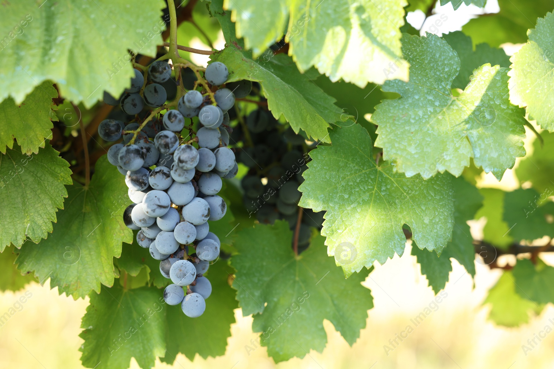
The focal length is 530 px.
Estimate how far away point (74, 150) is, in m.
0.461
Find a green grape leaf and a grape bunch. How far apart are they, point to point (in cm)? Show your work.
Green grape leaf: pixel (373, 203), depth ≈ 37.1 cm
Grape bunch: pixel (176, 176), depth ≈ 32.7 cm
Difference across the image ≈ 13.1 cm
Depth difference = 37.1 - 32.7 = 4.4 cm
Straight-line distance = sqrt(difference across the image^2 + depth difference^2) = sqrt(13.1^2 + 4.4^2) = 13.8 cm
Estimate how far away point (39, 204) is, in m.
0.360
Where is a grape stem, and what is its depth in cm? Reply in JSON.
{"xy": [84, 148], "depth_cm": 40.6}
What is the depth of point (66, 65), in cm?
28.8
